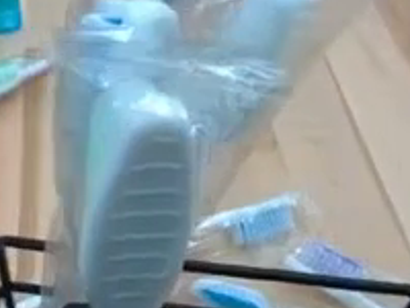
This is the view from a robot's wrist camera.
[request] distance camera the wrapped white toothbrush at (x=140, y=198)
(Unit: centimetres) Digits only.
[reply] 8.4
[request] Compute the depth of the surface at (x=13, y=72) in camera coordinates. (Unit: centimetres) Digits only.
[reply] 36.6
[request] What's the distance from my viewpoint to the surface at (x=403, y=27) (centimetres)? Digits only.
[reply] 45.1
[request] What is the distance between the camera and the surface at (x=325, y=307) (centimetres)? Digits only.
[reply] 28.9
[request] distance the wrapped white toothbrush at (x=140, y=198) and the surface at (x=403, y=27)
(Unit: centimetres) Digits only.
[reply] 39.5
